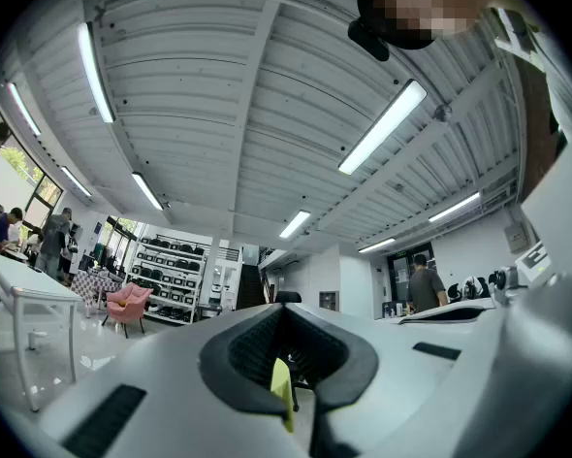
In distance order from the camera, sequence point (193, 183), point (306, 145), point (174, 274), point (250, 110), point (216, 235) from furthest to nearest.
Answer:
point (216, 235) → point (174, 274) → point (193, 183) → point (306, 145) → point (250, 110)

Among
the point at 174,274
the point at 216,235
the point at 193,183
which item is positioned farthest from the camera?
the point at 216,235

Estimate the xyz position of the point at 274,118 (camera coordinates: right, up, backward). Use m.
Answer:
(-0.116, 1.215, -1.398)

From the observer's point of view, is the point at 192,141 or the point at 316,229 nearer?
the point at 192,141

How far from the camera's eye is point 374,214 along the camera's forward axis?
296.2cm

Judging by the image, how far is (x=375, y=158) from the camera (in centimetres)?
173.1

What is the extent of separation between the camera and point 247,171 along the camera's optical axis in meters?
2.12

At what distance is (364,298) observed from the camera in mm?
3996

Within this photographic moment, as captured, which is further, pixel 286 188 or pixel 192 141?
pixel 286 188

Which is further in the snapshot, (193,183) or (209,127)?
(193,183)

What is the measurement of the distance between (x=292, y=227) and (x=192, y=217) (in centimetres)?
269.7

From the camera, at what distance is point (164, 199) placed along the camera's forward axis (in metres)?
2.75

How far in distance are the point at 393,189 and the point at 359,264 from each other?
2.86 metres

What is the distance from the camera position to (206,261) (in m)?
3.63

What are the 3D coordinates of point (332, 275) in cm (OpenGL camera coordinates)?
(141.7, -140.9, -427.0)

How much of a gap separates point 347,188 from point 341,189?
0.325ft

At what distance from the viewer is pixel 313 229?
351.3 cm

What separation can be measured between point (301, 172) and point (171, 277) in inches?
143.96

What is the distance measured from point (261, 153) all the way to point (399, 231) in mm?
3665

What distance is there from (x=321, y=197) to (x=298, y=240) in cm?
201.9

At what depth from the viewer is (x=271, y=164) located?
199.9 centimetres

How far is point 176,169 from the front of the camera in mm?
2021

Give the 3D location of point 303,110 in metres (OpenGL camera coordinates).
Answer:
(0.194, 1.245, -1.294)
